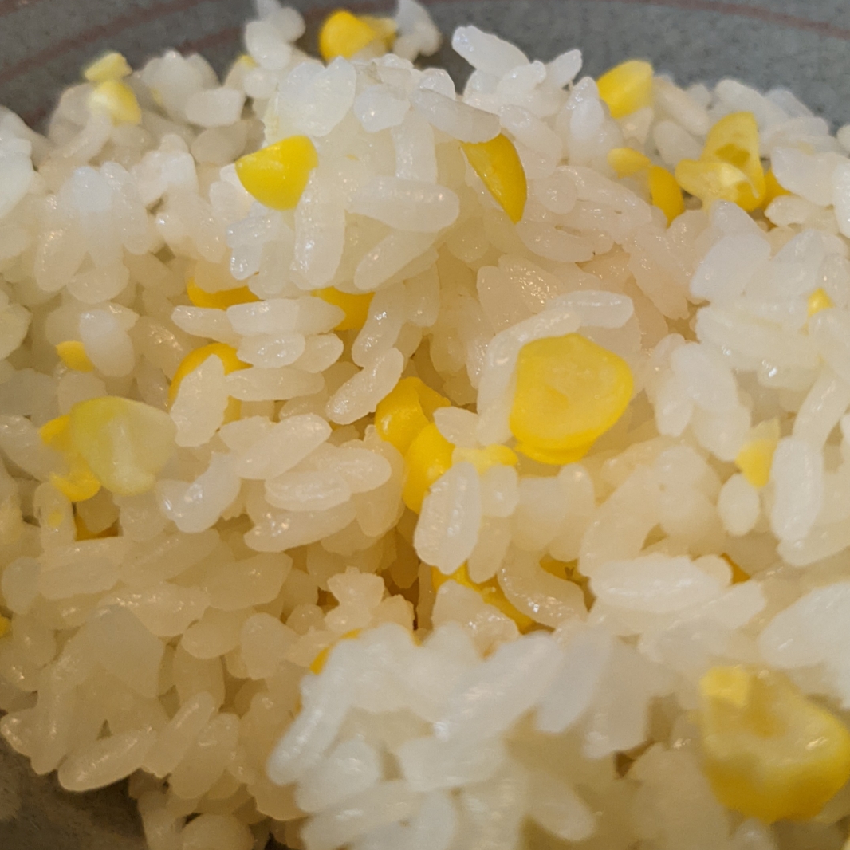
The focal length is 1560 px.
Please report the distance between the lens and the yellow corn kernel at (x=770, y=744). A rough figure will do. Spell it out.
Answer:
eleven centimetres
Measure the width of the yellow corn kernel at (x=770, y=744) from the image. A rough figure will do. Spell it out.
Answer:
one centimetre
